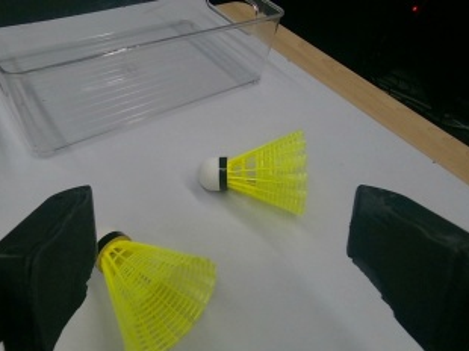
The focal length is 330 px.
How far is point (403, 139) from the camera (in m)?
0.340
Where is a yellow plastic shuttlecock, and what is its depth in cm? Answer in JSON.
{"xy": [264, 173], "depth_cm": 22.9}
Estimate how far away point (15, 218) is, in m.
0.227
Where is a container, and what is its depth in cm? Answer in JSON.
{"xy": [100, 62], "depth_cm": 23.1}
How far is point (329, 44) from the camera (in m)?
1.467
